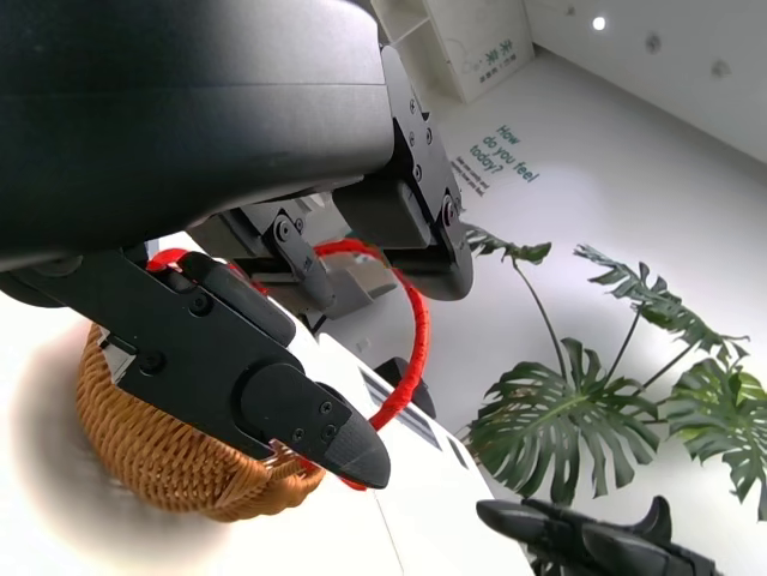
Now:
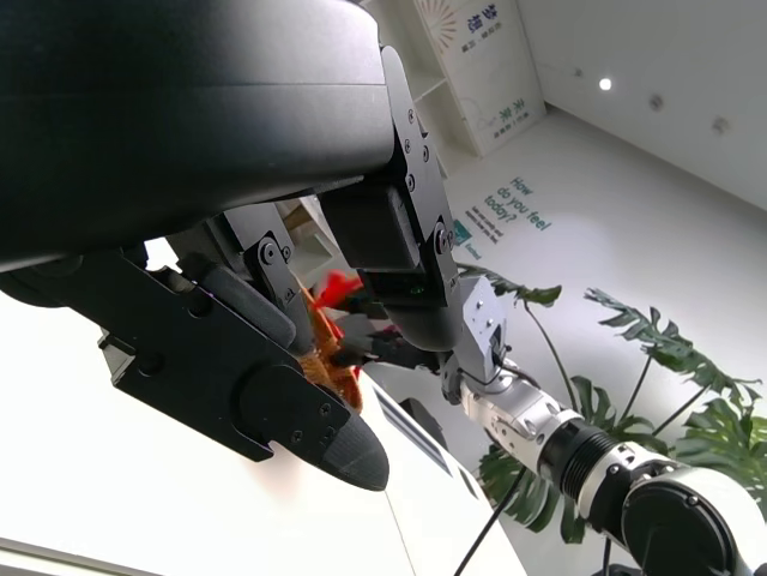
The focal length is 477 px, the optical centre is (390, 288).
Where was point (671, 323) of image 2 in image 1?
[660, 278]
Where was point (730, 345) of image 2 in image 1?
[717, 299]
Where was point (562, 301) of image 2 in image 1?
[551, 258]
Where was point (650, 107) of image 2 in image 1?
[646, 48]
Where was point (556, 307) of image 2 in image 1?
[545, 264]
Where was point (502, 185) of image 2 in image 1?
[488, 134]
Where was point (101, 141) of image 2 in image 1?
on the gripper
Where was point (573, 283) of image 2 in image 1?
[562, 239]
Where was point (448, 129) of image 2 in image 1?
[432, 73]
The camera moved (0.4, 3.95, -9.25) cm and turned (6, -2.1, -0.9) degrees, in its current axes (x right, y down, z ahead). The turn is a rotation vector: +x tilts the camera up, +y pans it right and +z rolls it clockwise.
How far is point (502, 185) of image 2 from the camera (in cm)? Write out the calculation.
Same point in image 1: (488, 134)
Lens distortion: small
With the camera's turn undone = (488, 134) rotated by (-6, 2.1, 0.9) degrees = (505, 188)
Disparity in x = 505 − 502 = 3 px, too small to triangulate
Depth by eye ≈ 384.5 cm
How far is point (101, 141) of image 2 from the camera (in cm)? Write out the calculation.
Same point in image 1: it moves with the camera, so can't triangulate
Depth by eye ≈ 5.6 cm
